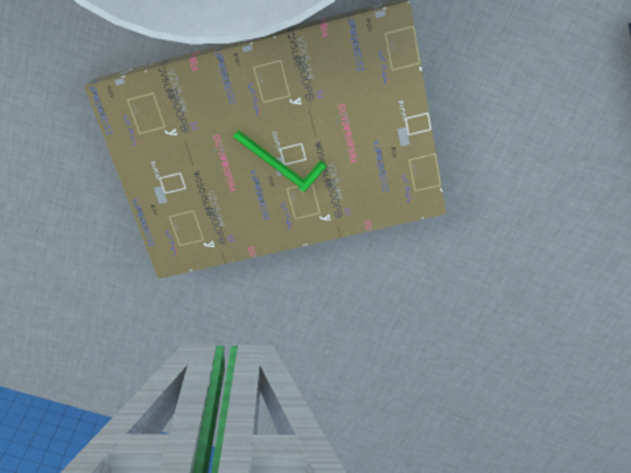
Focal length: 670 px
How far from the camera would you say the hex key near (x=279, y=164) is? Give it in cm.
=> 38.2 cm
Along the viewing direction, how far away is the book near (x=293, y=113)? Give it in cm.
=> 37.4 cm
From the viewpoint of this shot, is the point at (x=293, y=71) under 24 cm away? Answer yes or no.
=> no
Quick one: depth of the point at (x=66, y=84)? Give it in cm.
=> 38.5 cm
